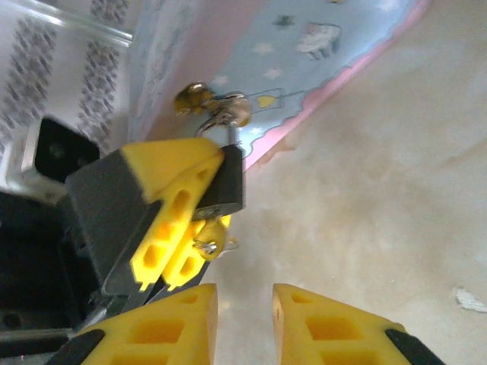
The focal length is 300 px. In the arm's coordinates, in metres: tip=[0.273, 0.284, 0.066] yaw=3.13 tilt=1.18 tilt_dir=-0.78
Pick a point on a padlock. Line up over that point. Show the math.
Padlock: at (226, 182)
Spot straight below the gripper: (366, 288)
Gap right in the picture ≈ -0.026 m
Gap up in the picture ≈ 0.044 m
Picture right, in the arm's axes = (cos(yaw), sin(yaw)) = (cos(3.13), sin(3.13)) = (-1.000, 0.012)
Picture up, in the arm's axes = (-sin(yaw), cos(yaw)) = (-0.012, -1.000)
Move = gap right · picture right + gap up · picture up = -0.026 · (-1.000, 0.012) + 0.044 · (-0.012, -1.000) = (0.025, -0.044) m
New position = tip + move = (0.273, 0.284) + (0.025, -0.044) = (0.298, 0.240) m
Distance to move = √(0.025² + (-0.044)²) = 0.051 m
Lined up before moving (within 0.02 m)? 0.051 ≥ 0.02, so no
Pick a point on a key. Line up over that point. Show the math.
Key: at (207, 245)
Spot straight below the gripper: (366, 288)
Gap right in the picture ≈ -0.040 m
Gap up in the picture ≈ 0.019 m
Picture right, in the arm's axes = (cos(yaw), sin(yaw)) = (cos(3.13), sin(3.13)) = (-1.000, 0.012)
Picture up, in the arm's axes = (-sin(yaw), cos(yaw)) = (-0.012, -1.000)
Move = gap right · picture right + gap up · picture up = -0.040 · (-1.000, 0.012) + 0.019 · (-0.012, -1.000) = (0.040, -0.019) m
New position = tip + move = (0.273, 0.284) + (0.040, -0.019) = (0.313, 0.265) m
Distance to move = √(0.040² + (-0.019)²) = 0.044 m
Lined up before moving (within 0.02 m)? 0.044 ≥ 0.02, so no
